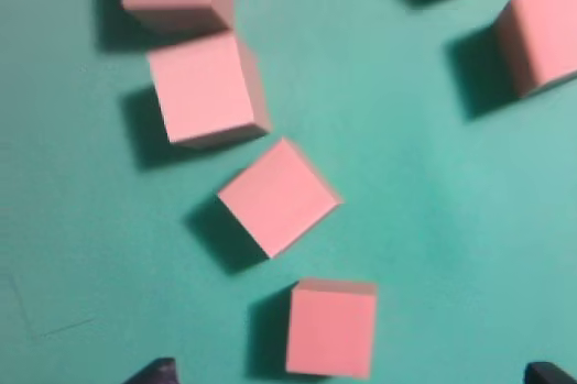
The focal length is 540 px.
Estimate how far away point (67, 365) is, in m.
0.22
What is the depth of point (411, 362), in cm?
21.8
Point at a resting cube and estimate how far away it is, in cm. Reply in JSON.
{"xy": [334, 314], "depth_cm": 18.7}
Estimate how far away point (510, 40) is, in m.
0.19
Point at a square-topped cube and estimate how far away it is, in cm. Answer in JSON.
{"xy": [162, 11], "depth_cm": 18.4}
